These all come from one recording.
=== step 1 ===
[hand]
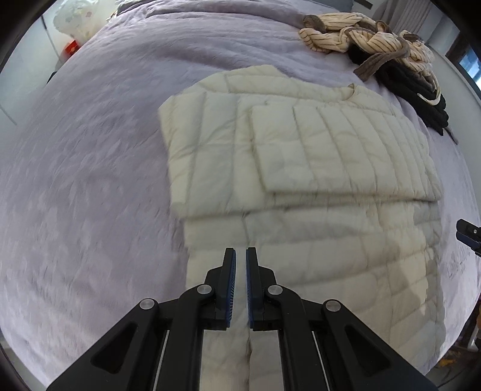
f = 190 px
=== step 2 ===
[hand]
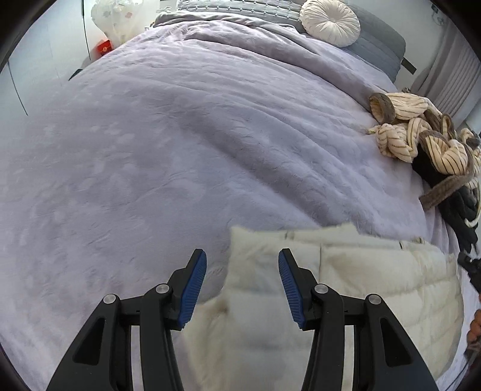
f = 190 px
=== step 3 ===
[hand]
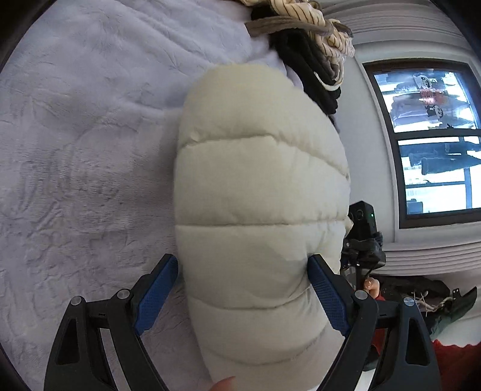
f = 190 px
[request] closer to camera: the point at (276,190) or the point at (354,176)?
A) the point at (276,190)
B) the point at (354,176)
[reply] A) the point at (276,190)
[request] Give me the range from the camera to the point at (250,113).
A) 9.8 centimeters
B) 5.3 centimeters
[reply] A) 9.8 centimeters
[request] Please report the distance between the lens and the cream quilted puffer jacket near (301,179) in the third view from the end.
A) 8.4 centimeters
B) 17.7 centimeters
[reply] B) 17.7 centimeters
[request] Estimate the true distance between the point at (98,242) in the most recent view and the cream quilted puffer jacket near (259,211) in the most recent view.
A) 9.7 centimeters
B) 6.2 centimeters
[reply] A) 9.7 centimeters
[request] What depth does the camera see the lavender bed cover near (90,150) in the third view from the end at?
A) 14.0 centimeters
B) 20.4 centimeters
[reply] B) 20.4 centimeters
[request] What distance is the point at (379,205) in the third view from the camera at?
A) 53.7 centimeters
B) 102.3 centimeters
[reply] B) 102.3 centimeters
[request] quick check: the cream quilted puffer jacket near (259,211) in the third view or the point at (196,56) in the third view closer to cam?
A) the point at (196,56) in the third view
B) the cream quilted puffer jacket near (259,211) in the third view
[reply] B) the cream quilted puffer jacket near (259,211) in the third view
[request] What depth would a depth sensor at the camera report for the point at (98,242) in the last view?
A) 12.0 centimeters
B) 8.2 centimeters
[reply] B) 8.2 centimeters
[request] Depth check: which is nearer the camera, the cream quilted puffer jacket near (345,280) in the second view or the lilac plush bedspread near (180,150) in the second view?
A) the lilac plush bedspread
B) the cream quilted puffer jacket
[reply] B) the cream quilted puffer jacket
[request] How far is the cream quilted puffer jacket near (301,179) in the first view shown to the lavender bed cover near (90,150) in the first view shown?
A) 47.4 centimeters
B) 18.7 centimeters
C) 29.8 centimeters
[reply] C) 29.8 centimeters
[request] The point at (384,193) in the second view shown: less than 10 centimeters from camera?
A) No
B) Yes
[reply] A) No
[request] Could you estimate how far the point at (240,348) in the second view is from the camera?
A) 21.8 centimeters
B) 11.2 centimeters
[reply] B) 11.2 centimeters
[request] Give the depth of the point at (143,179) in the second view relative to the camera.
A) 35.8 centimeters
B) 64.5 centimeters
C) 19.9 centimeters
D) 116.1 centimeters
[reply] C) 19.9 centimeters
